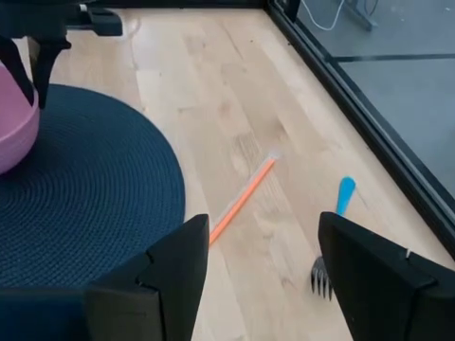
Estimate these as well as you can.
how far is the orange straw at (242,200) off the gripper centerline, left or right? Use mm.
left: 1

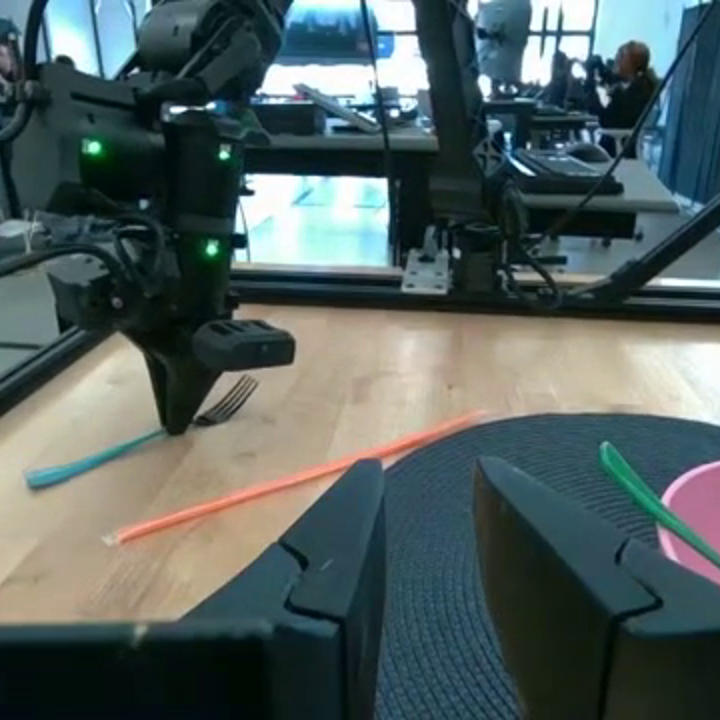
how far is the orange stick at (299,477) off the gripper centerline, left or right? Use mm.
left: 52

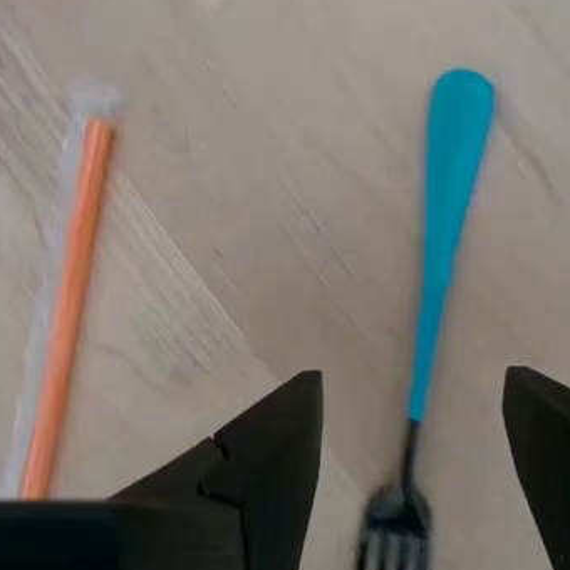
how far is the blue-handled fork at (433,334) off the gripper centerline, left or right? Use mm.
right: 10

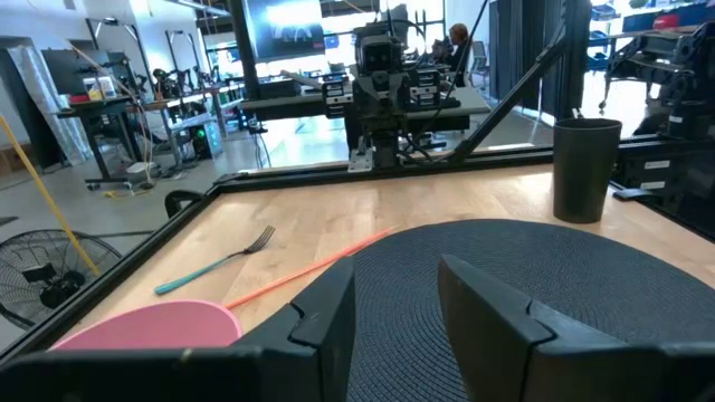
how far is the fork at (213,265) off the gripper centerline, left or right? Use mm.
left: 210

